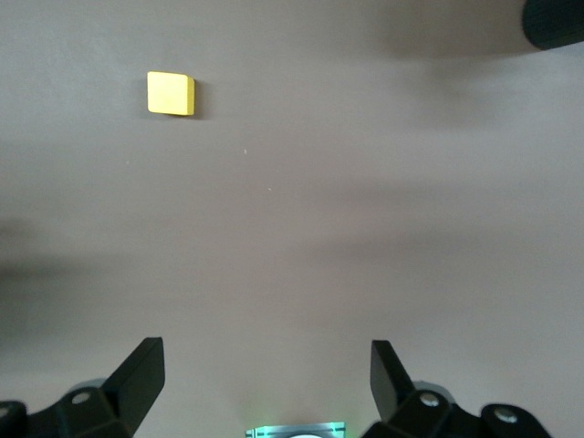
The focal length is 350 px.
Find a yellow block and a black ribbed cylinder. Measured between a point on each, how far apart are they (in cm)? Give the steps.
Yellow block: at (171, 90), depth ≈ 44.9 cm
Black ribbed cylinder: at (552, 22), depth ≈ 45.2 cm
Offset across the image ≈ 49.8 cm
Depth offset = 45.2 - 44.9 = 0.3 cm
Straight-line distance = √(offset across the image² + depth offset²) = √(49.8² + 0.3²) = 49.8 cm
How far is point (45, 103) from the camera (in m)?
0.485
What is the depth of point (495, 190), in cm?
57.4
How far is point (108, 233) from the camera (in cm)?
54.3
